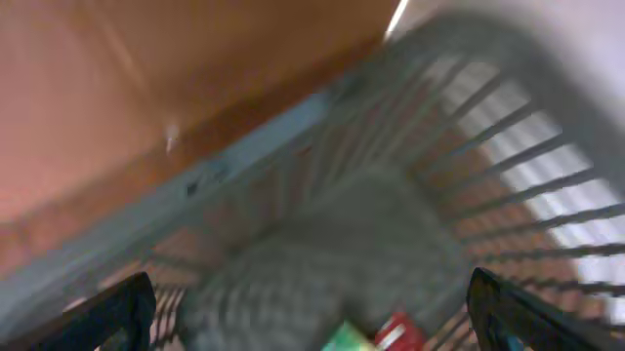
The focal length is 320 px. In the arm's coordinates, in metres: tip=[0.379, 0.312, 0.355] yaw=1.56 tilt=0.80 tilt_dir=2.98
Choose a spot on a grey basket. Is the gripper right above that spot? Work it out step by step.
Grey basket: at (244, 167)
Going straight down, the gripper lands at: (273, 284)
Error right in the picture ≈ -0.030 m
Error up in the picture ≈ 0.067 m
Picture right, in the arm's axes = (cos(yaw), sin(yaw)) = (cos(1.56), sin(1.56)) = (0.011, 1.000)
Picture up, in the arm's axes = (-sin(yaw), cos(yaw)) = (-1.000, 0.011)
Move = error right * picture right + error up * picture up = -0.030 * (0.011, 1.000) + 0.067 * (-1.000, 0.011) = (-0.067, -0.029) m
New position = tip + move = (0.379, 0.312) + (-0.067, -0.029) = (0.312, 0.283) m
Distance to move = sqrt((-0.067)^2 + (-0.029)^2) = 0.073 m
Lined up (within 0.02 m)? 0.073 >= 0.02, so no
